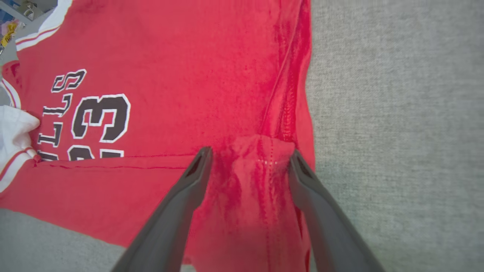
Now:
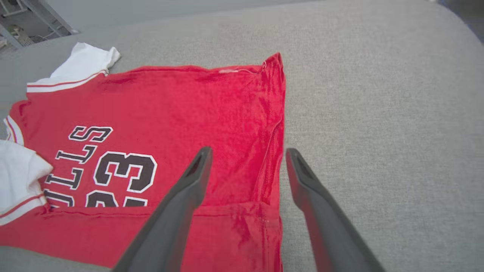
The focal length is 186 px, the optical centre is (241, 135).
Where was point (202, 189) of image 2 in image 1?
on the gripper
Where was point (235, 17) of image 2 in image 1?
out of view
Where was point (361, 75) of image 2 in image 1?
out of view
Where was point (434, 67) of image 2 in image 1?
out of view
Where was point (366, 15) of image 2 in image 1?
out of view
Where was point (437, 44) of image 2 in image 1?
out of view
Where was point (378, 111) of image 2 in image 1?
out of view
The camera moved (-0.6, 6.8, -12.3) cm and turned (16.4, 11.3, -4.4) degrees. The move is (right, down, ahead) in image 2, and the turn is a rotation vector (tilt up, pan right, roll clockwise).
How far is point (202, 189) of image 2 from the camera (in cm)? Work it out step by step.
Same point in image 1: it moves with the camera, so can't triangulate
Depth by eye ≈ 8.7 cm
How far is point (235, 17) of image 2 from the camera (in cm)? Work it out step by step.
Same point in image 1: out of view, so can't triangulate
Depth by eye ≈ 33.5 cm
